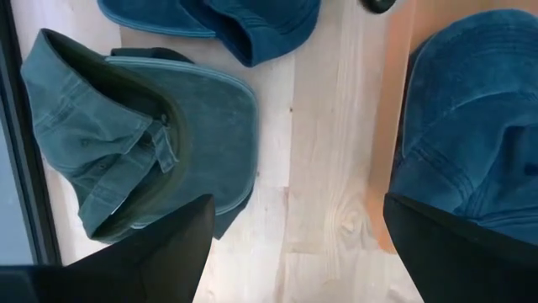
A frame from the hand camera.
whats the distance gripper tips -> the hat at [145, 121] About 0.178 m
